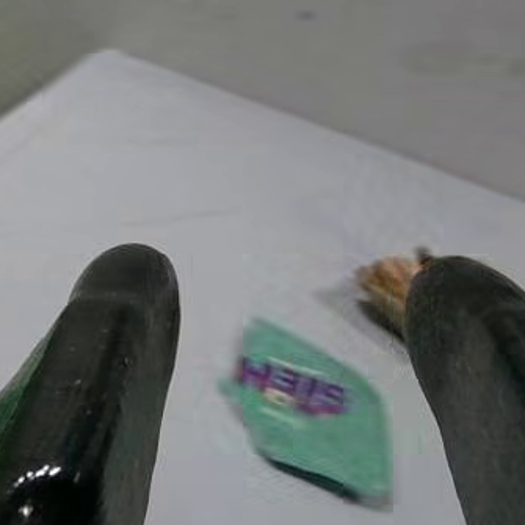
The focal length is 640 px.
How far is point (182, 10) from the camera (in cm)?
85.1
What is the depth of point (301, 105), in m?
0.893
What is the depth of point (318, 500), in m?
0.236
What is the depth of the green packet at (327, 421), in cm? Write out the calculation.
Actual size ≈ 7.7 cm
Endpoints: (231, 373), (391, 453)
Apparent size = √((391 − 231)² + (453 − 373)²) = 179 px
Distance from the camera = focal length × actual size ÷ apparent size = 640 × 7.7 ÷ 179 = 27.5 cm
